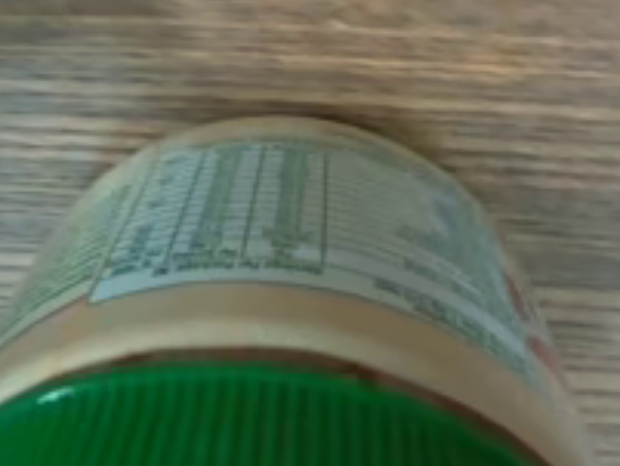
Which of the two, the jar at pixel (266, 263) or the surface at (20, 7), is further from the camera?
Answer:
the surface at (20, 7)
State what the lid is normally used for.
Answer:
Closing the container
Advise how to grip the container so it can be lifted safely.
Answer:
Grip it firmly around its rounded sides and keep it steady while lifting.
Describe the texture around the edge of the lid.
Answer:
The edge of the lid has fine vertical ridges.
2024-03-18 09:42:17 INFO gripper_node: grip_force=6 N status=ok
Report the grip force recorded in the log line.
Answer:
6 N
